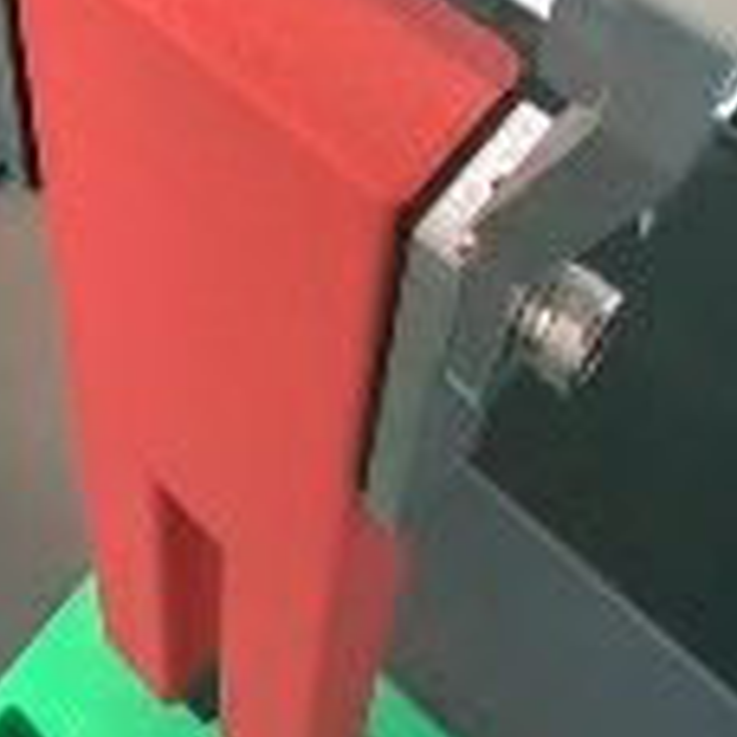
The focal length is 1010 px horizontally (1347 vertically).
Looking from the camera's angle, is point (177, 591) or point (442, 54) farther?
point (177, 591)

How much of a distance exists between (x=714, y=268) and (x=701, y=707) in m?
0.15

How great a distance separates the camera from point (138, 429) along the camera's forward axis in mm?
166

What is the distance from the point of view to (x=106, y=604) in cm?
21.6

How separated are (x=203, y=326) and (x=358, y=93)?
37mm

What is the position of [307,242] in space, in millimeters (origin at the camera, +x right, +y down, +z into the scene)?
(-7, -11, 117)

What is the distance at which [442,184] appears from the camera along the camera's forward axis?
0.11 metres

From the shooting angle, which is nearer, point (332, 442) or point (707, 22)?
point (707, 22)

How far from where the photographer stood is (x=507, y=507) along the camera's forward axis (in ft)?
1.59

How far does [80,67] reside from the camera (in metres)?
0.13

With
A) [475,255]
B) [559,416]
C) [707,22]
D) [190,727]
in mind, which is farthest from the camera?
[559,416]

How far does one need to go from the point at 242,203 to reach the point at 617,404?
0.33m

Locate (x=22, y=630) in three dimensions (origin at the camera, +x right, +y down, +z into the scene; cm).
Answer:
(-15.1, 8.6, 42.3)

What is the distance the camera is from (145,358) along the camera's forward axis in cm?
15.3

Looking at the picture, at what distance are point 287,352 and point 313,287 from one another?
0.01m

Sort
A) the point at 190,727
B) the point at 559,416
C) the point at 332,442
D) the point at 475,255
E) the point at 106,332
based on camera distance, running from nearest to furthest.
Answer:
the point at 475,255, the point at 332,442, the point at 106,332, the point at 190,727, the point at 559,416

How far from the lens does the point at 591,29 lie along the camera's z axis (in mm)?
101

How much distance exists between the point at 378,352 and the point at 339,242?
0.01m

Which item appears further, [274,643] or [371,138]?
[274,643]

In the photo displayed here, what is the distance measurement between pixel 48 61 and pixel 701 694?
38.8 cm

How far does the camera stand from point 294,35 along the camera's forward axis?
0.12 m

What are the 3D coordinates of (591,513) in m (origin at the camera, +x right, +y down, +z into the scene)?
(0.094, 0.048, 0.461)

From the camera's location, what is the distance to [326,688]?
0.17 meters
